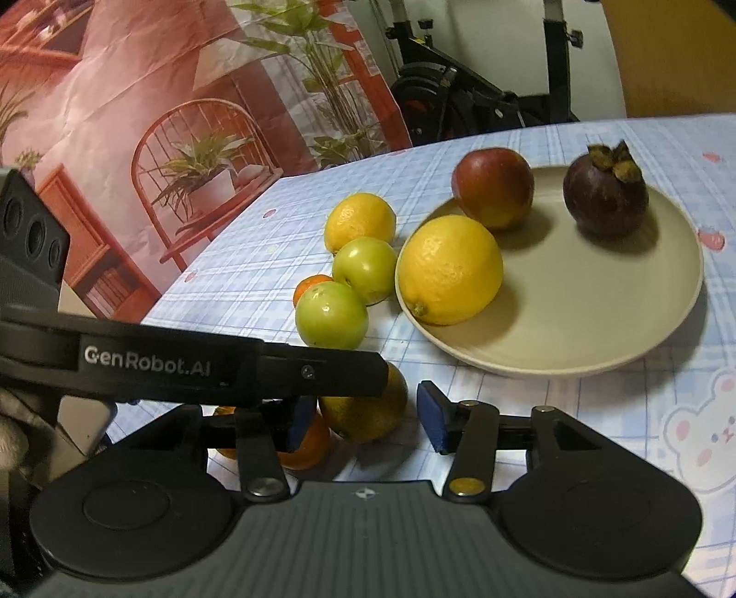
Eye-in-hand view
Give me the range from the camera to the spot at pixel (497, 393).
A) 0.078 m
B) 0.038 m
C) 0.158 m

C) 0.158 m

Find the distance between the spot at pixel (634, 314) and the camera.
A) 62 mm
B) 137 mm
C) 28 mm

B) 137 mm

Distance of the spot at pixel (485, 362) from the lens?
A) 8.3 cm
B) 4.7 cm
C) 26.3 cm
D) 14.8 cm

D) 14.8 cm

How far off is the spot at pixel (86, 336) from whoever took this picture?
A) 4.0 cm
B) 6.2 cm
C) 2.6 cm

B) 6.2 cm

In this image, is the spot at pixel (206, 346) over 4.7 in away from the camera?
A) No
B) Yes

A) No

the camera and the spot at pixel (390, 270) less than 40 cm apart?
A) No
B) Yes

B) Yes

